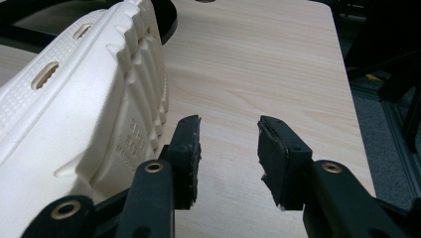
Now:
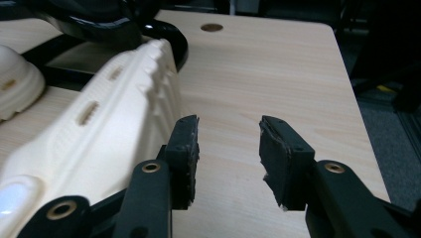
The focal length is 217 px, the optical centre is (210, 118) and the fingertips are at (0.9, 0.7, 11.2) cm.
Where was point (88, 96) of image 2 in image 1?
[49, 56]
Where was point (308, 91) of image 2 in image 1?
[301, 72]
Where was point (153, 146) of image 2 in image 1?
[126, 117]
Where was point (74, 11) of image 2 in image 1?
out of view
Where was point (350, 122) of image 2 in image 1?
[341, 106]
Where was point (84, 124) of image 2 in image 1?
[40, 87]
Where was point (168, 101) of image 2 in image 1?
[147, 70]
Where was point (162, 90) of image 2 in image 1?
[140, 56]
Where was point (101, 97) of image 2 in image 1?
[63, 57]
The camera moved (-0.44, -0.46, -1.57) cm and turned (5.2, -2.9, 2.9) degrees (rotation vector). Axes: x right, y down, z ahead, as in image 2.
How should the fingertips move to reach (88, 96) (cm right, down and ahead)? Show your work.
In image 1: (49, 56)
Lens distortion: small
Corrected for the turn = (49, 56) rotated by (-5.2, 2.9, -2.9) degrees = (66, 86)
Shift in x = 66 - 88 = -22 px
Pixels from centre = 66 - 210 = -144 px
Depth = (focal length · move right - pixels from centre · move ahead) / shift = (217 · (-0.44) - (-144) · (-1.57)) / (-22) = (-95.48 - 226.08) / (-22) = -321.56 / (-22) = 14.6 cm
Right of the camera = (x - centre x) · depth / focal length = (88 - 210) · 14.6 / 217 = -8.2 cm
Down from the camera = (y - centre y) · depth / focal length = (96 - 118) · 14.6 / 217 = -1.5 cm
From the fingertips = (right, down, depth) - fingertips = (-8.2, -1.5, 14.6) - (0.9, 0.7, 11.2) = (-9.1, -2.2, 3.4) cm
Between the fingers? no
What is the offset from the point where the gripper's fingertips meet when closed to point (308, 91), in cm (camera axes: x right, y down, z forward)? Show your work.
In image 1: (301, 72)
Lens distortion: small
Corrected for the turn = (301, 72) rotated by (-5.2, 2.9, -2.9) degrees = (311, 87)
Shift in y = 87 - 91 = -4 px, too small to triangulate
Depth by eye ≈ 29.9 cm
Right of the camera = (x - centre x) · depth / focal length = (308 - 210) · 29.9 / 217 = 13.5 cm
Down from the camera = (y - centre y) · depth / focal length = (91 - 118) · 29.9 / 217 = -3.7 cm
From the fingertips = (right, down, depth) - fingertips = (13.5, -3.7, 29.9) - (0.9, 0.7, 11.2) = (12.6, -4.4, 18.7) cm
Between the fingers? no
